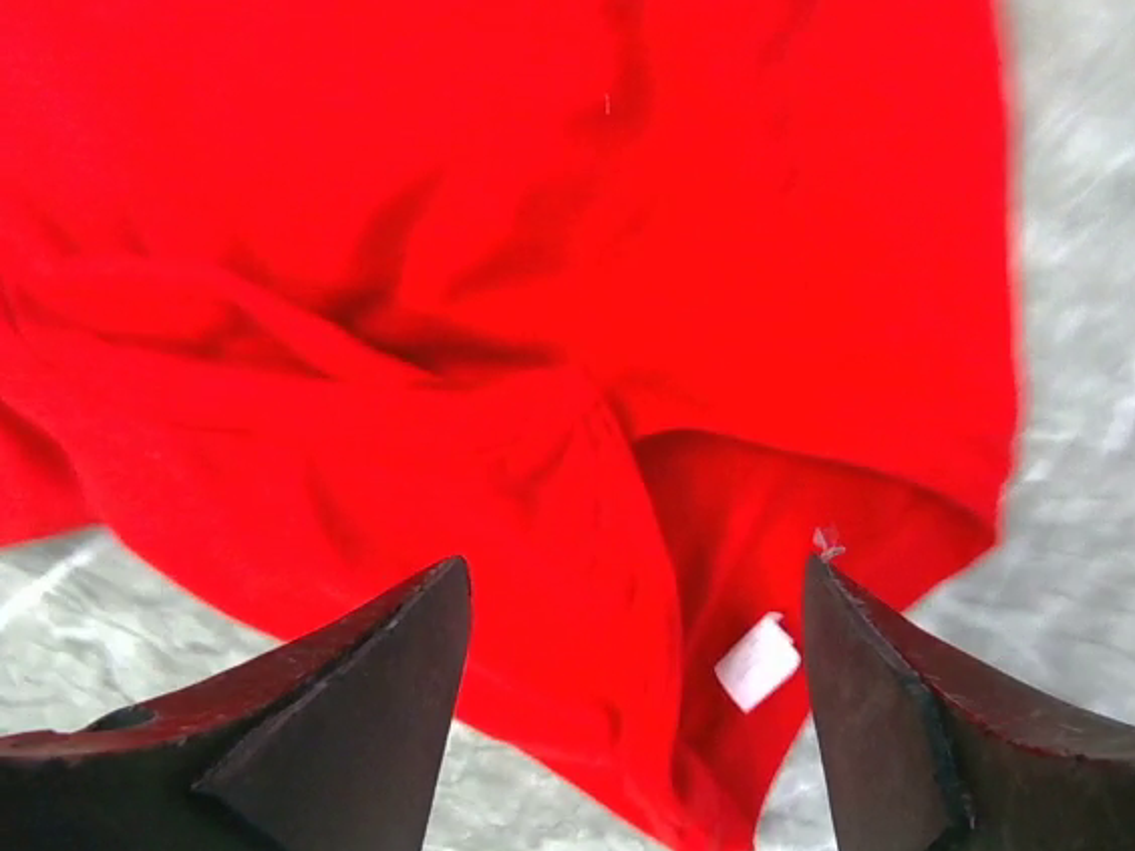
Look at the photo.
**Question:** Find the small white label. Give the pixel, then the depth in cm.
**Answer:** (759,660), 26.1 cm

